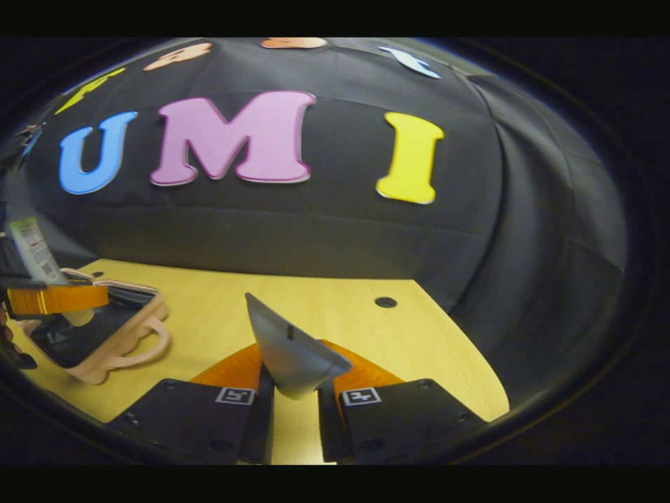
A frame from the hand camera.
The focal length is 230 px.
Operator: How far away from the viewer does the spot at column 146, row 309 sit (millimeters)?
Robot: About 274mm
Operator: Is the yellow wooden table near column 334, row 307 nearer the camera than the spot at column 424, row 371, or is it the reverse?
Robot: The spot at column 424, row 371
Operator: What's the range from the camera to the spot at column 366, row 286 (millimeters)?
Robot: About 623mm
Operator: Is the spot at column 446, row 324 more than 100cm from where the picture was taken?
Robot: No
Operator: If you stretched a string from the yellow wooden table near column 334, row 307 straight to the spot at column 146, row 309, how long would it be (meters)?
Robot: About 0.399m
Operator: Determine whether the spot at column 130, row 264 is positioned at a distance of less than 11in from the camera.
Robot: No
